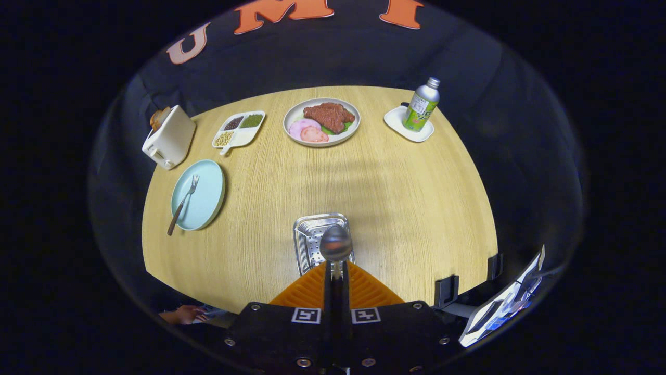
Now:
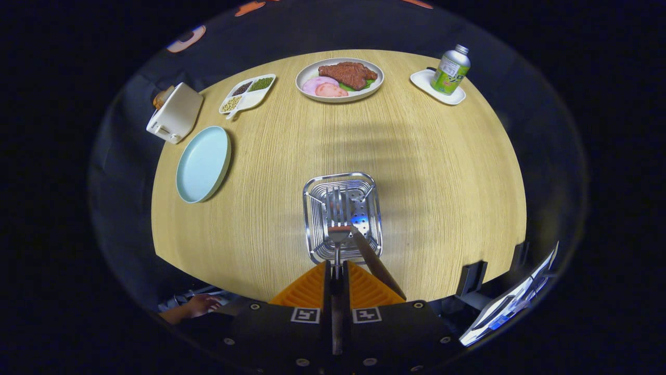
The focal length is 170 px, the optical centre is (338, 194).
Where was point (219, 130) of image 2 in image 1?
[213, 164]
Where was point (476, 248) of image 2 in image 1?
[445, 265]
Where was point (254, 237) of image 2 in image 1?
[247, 264]
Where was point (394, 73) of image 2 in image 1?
[370, 113]
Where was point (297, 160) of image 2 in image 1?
[285, 198]
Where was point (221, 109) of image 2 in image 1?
[214, 142]
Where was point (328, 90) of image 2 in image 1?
[311, 134]
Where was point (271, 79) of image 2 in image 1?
[261, 117]
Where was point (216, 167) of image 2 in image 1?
[211, 200]
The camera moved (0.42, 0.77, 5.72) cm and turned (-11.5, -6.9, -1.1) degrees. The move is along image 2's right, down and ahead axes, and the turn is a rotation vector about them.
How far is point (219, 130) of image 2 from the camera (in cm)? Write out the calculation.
Same point in image 1: (213, 164)
Lens distortion: too large to triangulate
Estimated depth ≈ 30.2 cm
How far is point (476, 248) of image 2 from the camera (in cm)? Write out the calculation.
Same point in image 1: (445, 265)
Lens distortion: too large to triangulate
Estimated depth ≈ 22.3 cm
